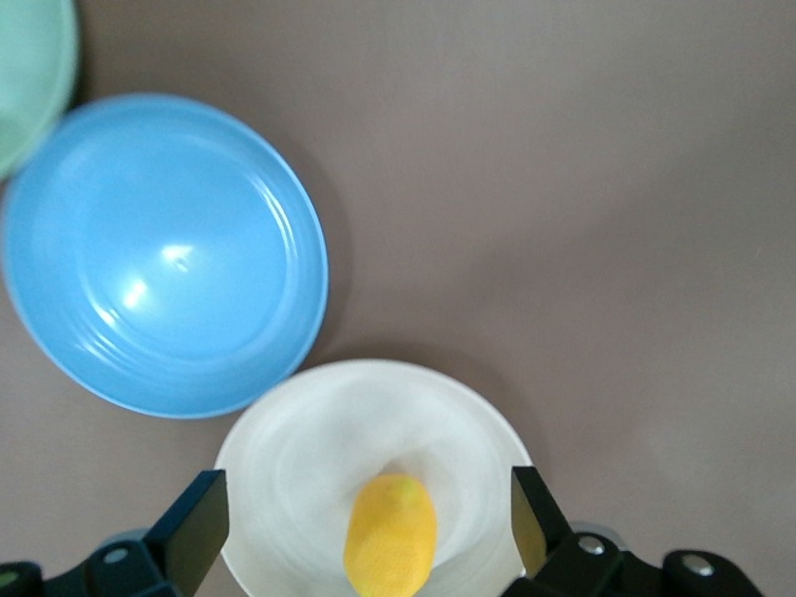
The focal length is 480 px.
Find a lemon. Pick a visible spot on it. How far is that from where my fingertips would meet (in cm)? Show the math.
Where the fingertips would meet: at (369, 475), depth ~ 16.4 cm
Lemon: at (391, 541), depth ~ 28.1 cm
Forward = object depth - fingertip depth = 28.1 - 16.4 = 11.7 cm
Right of the fingertips ~ 0.5 cm
Down from the fingertips ~ 8.2 cm
Distance = sqrt(forward**2 + right**2 + down**2) = sqrt(11.7**2 + 0.5**2 + 8.2**2) = 14.3 cm
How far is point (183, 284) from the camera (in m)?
0.30
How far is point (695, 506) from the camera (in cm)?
34.6
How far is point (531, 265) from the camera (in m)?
0.32
